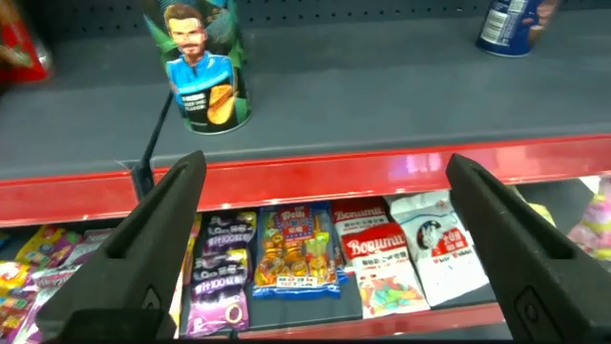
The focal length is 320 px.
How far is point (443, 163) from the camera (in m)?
0.273
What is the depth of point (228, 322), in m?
0.552
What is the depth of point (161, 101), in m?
0.331
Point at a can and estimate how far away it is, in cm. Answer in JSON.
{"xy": [192, 25], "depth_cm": 22.0}
